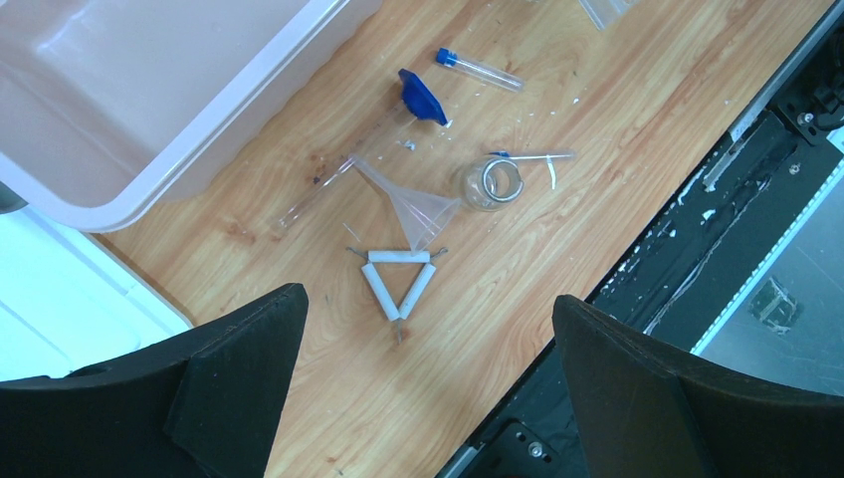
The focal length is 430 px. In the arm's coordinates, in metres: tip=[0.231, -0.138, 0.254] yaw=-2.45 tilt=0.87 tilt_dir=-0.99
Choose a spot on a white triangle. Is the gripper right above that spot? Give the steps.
White triangle: pixel (396, 282)
Going straight down, the gripper lands at: (396, 262)
Gap right in the image ≈ 0.001 m
Gap up in the image ≈ -0.019 m
Image right, in the arm's axes = (cos(yaw), sin(yaw)) = (cos(-2.45), sin(-2.45)) = (-0.770, -0.638)
Image up, in the arm's axes = (-sin(yaw), cos(yaw)) = (0.638, -0.770)
Move = gap right × image right + gap up × image up = 0.001 × (-0.770, -0.638) + (-0.019) × (0.638, -0.770) = (-0.013, 0.014) m
Target = tip + move = (0.231, -0.138) + (-0.013, 0.014) = (0.218, -0.124) m
Length of the move = √((-0.013)² + 0.014²) = 0.019 m
Lined up (within 0.02 m)? 0.019 < 0.02, so yes
